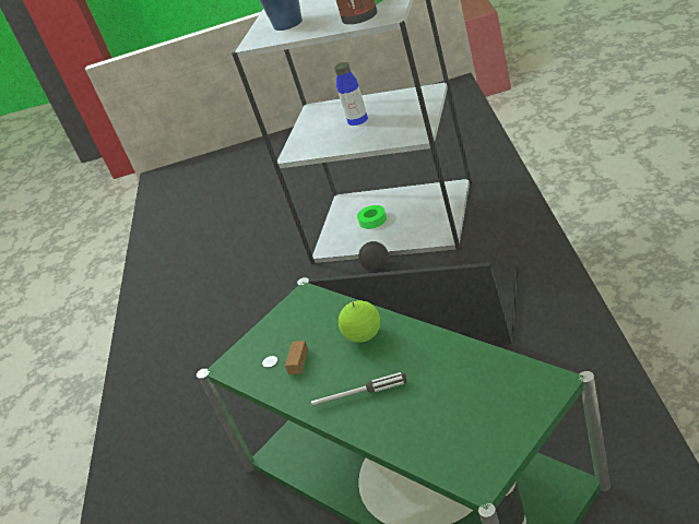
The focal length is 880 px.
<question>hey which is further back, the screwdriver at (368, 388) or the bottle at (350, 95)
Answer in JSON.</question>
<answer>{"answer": "bottle"}</answer>
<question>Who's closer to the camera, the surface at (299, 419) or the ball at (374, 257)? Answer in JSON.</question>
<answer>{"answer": "surface at (299, 419)"}</answer>
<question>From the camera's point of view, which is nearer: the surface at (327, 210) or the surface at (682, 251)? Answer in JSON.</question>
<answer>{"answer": "surface at (327, 210)"}</answer>
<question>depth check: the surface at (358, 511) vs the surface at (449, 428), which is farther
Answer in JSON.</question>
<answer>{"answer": "surface at (358, 511)"}</answer>
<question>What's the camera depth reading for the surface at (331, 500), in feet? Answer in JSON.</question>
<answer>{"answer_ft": 4.4}</answer>
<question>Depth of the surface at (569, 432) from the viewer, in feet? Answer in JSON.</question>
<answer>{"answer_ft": 4.4}</answer>
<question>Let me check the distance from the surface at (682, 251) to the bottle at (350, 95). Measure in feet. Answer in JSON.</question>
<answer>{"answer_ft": 4.4}</answer>
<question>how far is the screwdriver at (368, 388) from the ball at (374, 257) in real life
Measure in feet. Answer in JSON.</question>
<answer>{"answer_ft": 1.9}</answer>
